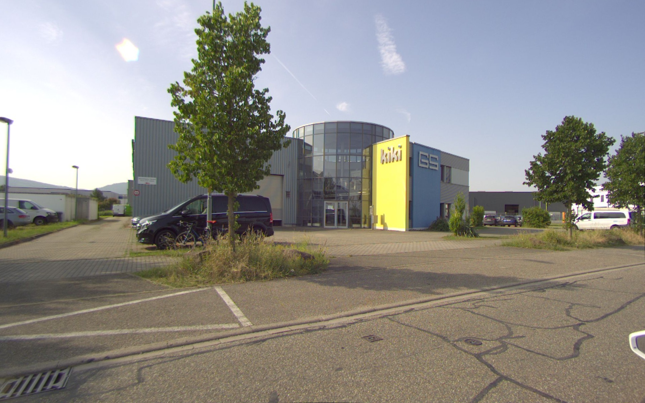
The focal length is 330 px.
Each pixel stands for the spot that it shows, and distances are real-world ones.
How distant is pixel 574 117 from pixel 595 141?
1.39m

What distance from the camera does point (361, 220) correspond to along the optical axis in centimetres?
3076

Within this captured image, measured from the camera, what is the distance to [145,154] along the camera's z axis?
2447 centimetres

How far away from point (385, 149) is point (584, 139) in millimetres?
14422

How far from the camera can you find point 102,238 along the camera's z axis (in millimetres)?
14552

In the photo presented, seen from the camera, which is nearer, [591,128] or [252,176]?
[252,176]

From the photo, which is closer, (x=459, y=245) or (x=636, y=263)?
(x=636, y=263)

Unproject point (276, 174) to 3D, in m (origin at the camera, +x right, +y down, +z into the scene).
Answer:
(-4.39, -2.58, 29.97)

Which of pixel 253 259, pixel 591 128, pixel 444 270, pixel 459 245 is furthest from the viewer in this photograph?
pixel 591 128

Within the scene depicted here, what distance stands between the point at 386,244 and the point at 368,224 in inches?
641

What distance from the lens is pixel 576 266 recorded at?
9.04m

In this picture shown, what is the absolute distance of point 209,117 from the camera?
742 cm

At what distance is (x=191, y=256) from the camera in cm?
735

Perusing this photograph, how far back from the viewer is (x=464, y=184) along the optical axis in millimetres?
34003

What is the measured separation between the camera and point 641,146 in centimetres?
1862

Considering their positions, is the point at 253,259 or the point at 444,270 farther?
the point at 444,270

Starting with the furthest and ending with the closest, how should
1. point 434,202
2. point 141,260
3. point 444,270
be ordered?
point 434,202 → point 141,260 → point 444,270

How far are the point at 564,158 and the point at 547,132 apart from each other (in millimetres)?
1757

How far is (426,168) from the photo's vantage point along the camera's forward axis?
92.5 feet

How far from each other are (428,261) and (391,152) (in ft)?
59.1

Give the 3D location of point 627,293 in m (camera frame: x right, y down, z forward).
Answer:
(5.59, 1.59, 6.10)

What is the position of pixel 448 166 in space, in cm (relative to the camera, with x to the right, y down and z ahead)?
(1186, -341, 3163)

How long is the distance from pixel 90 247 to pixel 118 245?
820mm
